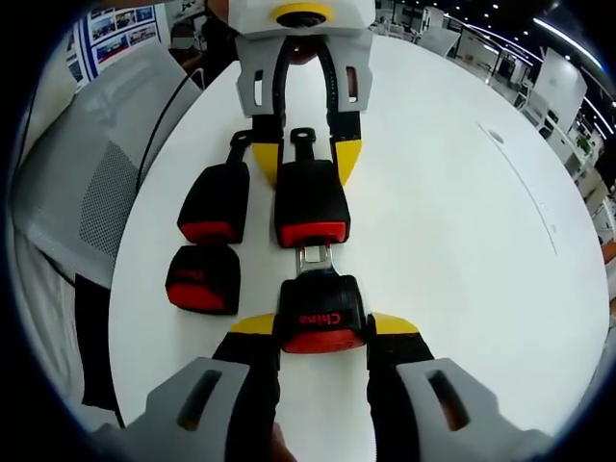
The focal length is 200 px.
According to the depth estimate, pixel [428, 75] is 0.41 meters from the camera.
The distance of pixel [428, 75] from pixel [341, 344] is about 0.71 meters.
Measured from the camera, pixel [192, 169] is 0.20 meters away.
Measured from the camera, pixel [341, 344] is 0.10 meters away.
